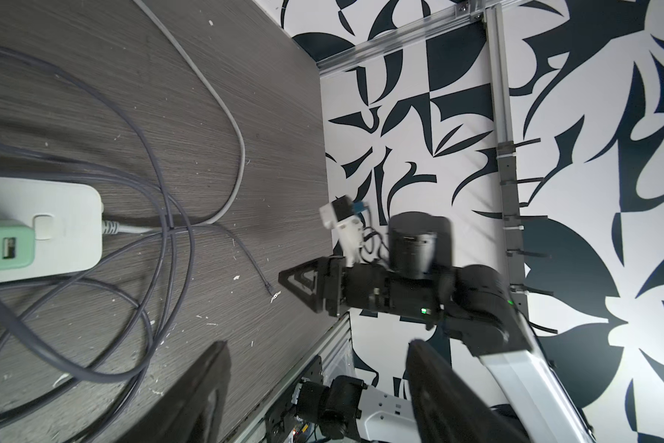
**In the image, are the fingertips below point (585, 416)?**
no

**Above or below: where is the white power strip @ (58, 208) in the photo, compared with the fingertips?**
above

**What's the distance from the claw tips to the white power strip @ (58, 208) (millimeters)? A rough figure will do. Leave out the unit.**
250

